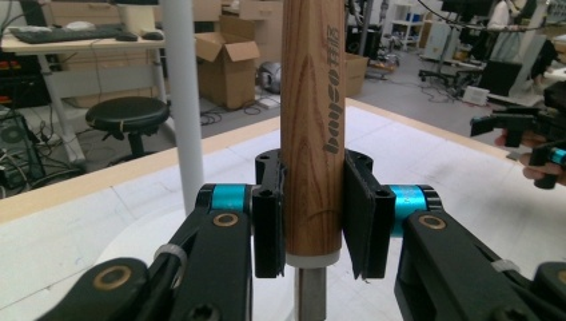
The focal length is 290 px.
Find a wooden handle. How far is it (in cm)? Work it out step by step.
Pixel: (313, 87)
Edges: (282, 128), (343, 128)
Span in the image = 343 - 282 = 61 px
True span ≈ 2.0 cm
Distance = focal length * true span / span in the image = 290 * 2.0 / 61 = 9.5 cm
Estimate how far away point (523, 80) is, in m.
3.181
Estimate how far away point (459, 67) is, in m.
4.491
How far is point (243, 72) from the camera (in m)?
2.408
